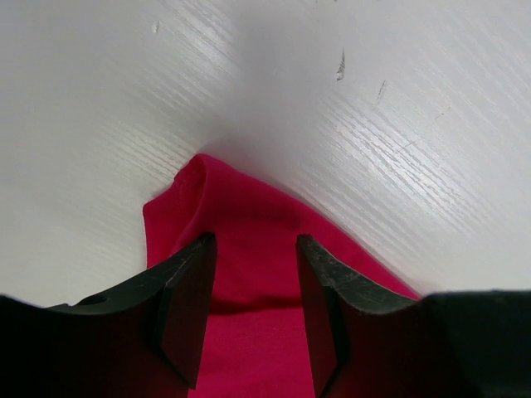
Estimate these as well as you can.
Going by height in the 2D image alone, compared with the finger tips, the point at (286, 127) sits higher.
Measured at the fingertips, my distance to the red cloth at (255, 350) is 8.0 cm.
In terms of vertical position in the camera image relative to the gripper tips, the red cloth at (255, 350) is further down.
